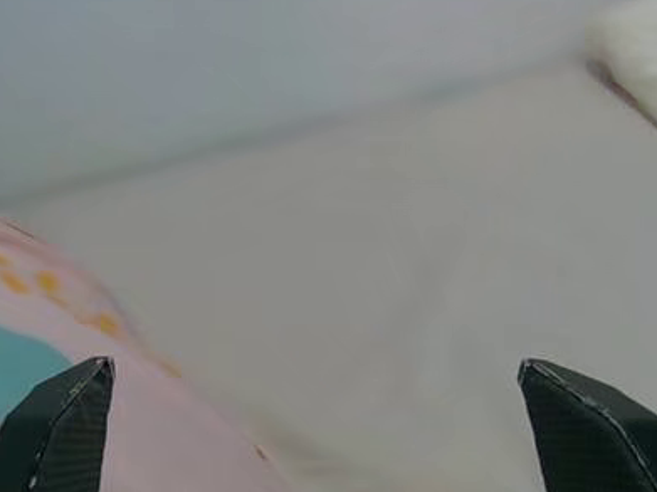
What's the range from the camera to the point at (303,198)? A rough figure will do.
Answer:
88 cm
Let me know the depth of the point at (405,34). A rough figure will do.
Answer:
94 cm
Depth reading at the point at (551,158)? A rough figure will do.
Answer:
91 cm
